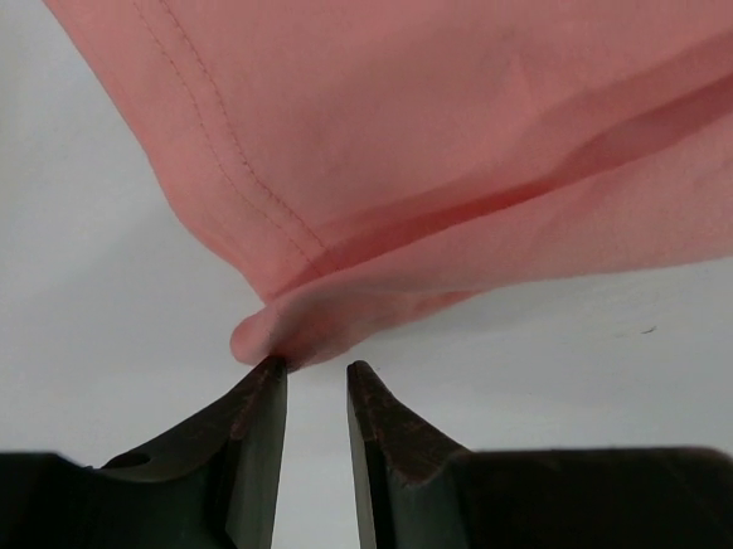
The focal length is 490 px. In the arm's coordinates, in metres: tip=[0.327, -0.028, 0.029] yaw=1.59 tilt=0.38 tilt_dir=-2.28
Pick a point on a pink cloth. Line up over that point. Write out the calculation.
Pink cloth: pixel (389, 160)
Going straight down, the gripper lands at: (319, 352)
Offset right in the image ≈ 0.017 m
Offset up in the image ≈ 0.061 m
Image right, in the arm's axes = (cos(yaw), sin(yaw)) = (cos(1.59), sin(1.59)) = (-0.019, 1.000)
Image up, in the arm's axes = (-sin(yaw), cos(yaw)) = (-1.000, -0.019)
Move = offset right × image right + offset up × image up = 0.017 × (-0.019, 1.000) + 0.061 × (-1.000, -0.019) = (-0.061, 0.016) m
New position = tip + move = (0.327, -0.028) + (-0.061, 0.016) = (0.266, -0.012) m
Distance to move = √((-0.061)² + 0.016²) = 0.063 m
Lined up to begin with (within 0.02 m)? 0.063 ≥ 0.02, so no
